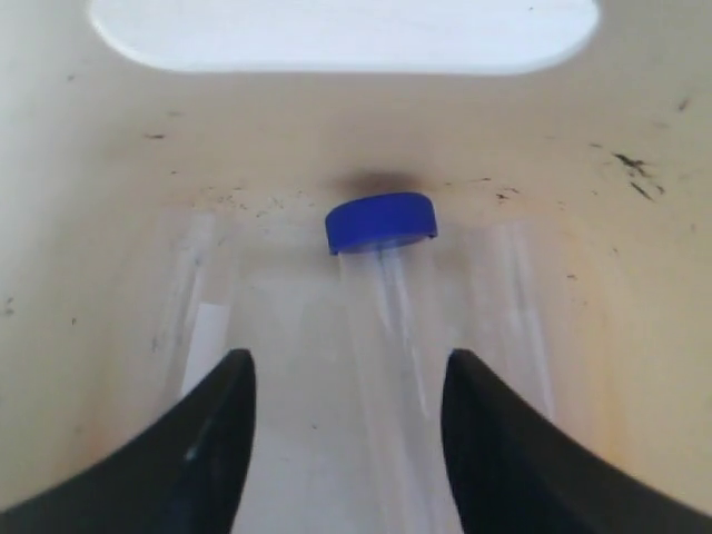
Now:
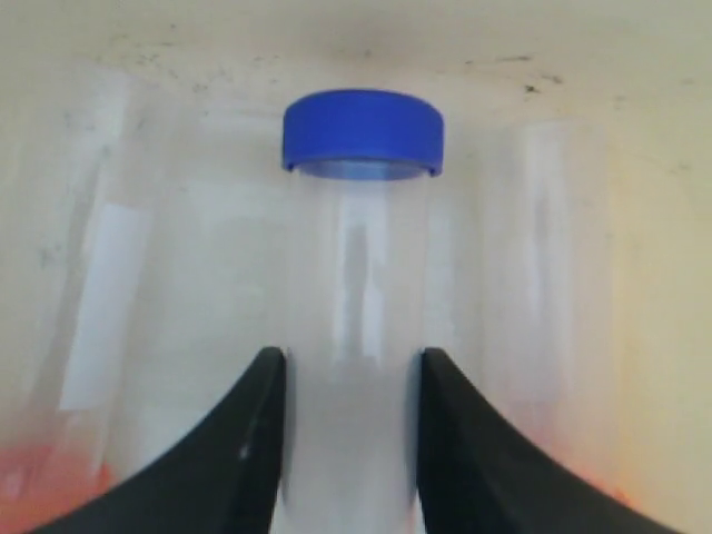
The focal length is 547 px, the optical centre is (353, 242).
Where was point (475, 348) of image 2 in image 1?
hidden
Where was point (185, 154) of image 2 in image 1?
[252, 261]
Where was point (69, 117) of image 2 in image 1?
[172, 242]
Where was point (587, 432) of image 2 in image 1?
hidden
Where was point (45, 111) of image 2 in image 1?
[155, 239]
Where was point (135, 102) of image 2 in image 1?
[216, 227]
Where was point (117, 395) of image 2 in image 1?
hidden
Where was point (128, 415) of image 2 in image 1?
hidden
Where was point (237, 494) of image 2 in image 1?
on the gripper
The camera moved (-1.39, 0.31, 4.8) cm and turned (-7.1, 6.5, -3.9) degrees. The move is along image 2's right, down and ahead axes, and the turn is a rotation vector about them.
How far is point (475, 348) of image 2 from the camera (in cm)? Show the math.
Match in image 1: hidden, so can't triangulate
Depth ≈ 15.7 cm
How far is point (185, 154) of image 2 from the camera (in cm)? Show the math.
Match in image 1: (252, 261)
Lens distortion: small
With the camera's turn undone = (252, 261) rotated by (7.1, -6.5, 3.9) degrees = (187, 183)
Disparity in y = 183 - 154 = 29 px
Pixels from centre = 183 - 242 = -59 px
Depth = (focal length × move down - pixels from centre × move ahead) / disparity = (547 × 0.31 - (-59) × 4.8) / 29 = (169.57 - (-283.2)) / 29 = 452.77 / 29 = 15.6 cm
